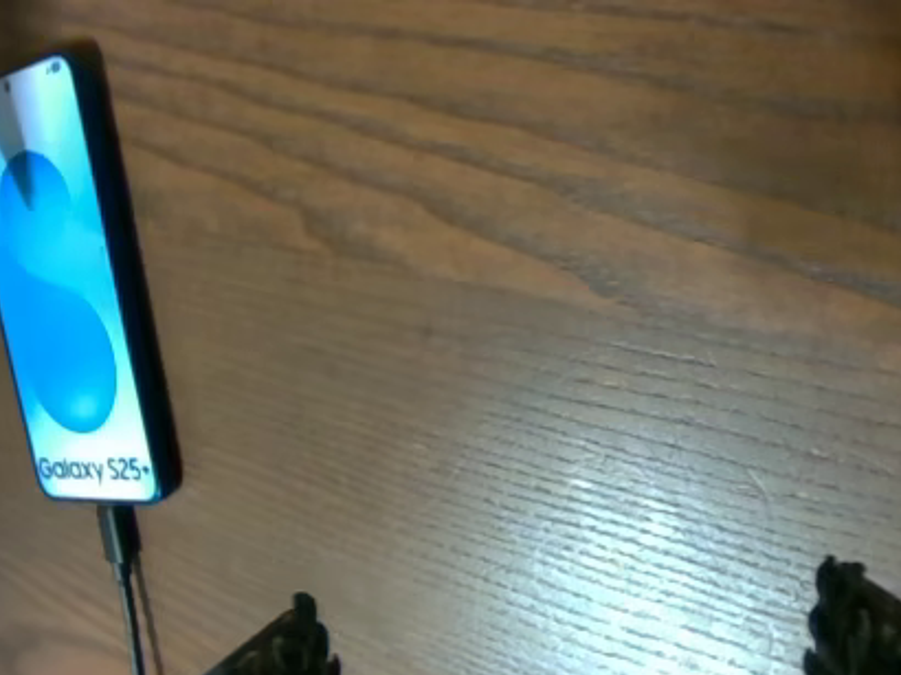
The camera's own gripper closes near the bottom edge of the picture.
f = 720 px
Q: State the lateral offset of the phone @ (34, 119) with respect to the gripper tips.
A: Left: 7.0 inches.
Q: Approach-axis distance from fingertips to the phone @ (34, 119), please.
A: Around 7.3 inches.
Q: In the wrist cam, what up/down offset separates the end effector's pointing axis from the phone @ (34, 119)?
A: Up: 2.2 inches.
